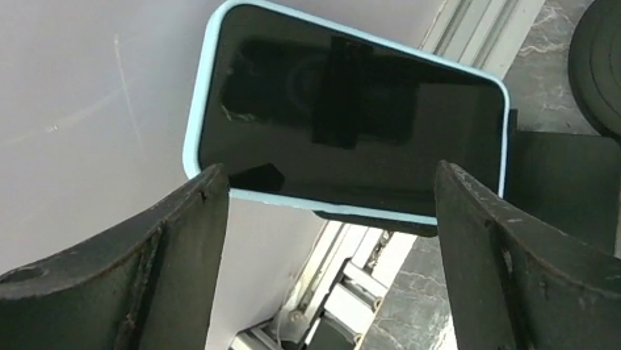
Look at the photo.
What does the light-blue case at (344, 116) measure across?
8.1 cm
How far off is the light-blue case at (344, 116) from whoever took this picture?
21.7 cm
